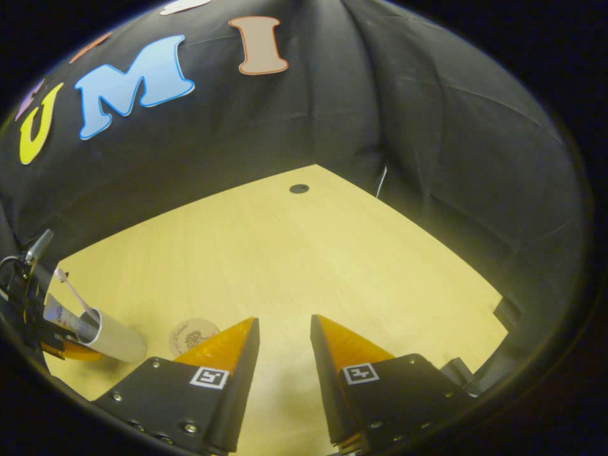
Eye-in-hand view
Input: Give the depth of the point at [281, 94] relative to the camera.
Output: From where the picture was taken, the point at [281, 94] is about 0.516 meters away.
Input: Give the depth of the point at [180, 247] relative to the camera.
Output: From where the picture was taken, the point at [180, 247] is about 0.422 meters away.
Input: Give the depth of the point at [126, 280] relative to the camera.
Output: From where the picture was taken, the point at [126, 280] is about 0.336 meters away.
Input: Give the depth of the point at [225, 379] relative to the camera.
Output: From where the picture was taken, the point at [225, 379] is about 0.057 meters away.
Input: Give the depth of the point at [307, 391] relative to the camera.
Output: From where the picture was taken, the point at [307, 391] is about 0.174 meters away.
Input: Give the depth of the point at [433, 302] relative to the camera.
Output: From where the picture was taken, the point at [433, 302] is about 0.263 meters away.
